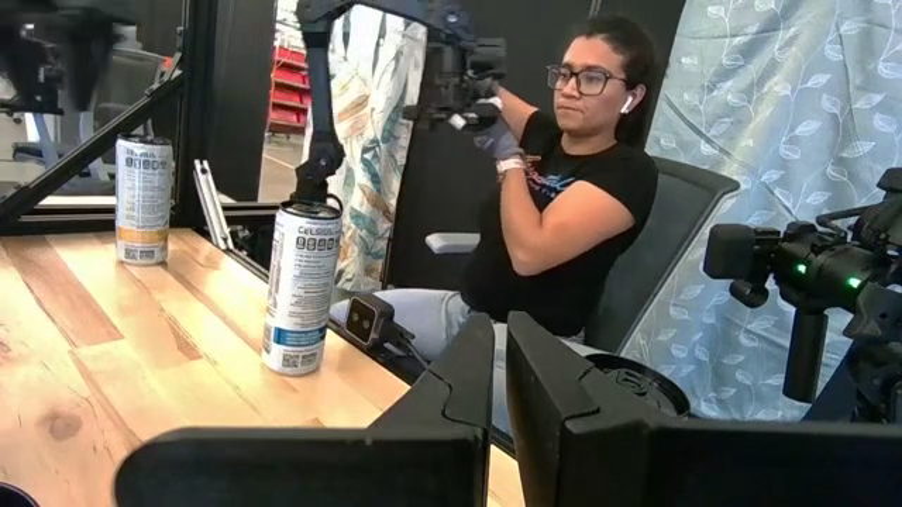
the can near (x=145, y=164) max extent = 0.159 metres
